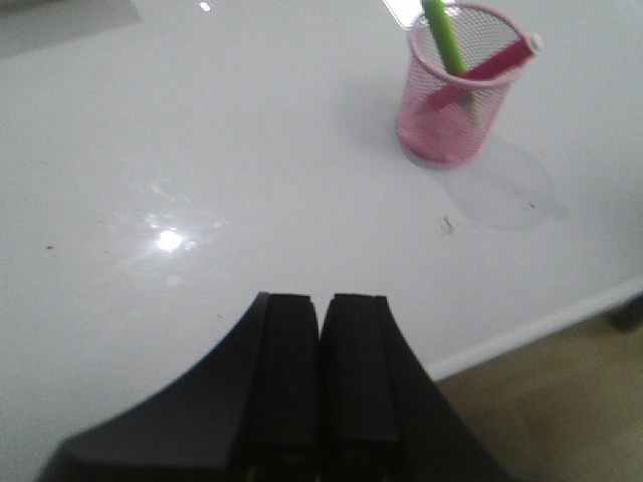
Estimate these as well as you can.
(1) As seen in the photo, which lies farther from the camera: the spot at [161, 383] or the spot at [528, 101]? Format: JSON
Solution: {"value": "spot at [528, 101]"}
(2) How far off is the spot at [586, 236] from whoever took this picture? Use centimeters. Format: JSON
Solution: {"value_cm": 39.7}
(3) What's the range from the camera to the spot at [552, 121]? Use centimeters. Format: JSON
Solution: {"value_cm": 45.6}
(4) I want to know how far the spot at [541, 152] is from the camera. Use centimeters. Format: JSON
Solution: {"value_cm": 43.8}
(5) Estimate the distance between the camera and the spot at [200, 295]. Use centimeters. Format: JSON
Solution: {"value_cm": 36.4}
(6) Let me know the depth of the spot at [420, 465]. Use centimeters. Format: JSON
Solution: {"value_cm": 6.5}
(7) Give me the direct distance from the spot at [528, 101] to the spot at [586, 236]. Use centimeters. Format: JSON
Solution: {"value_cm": 14.3}
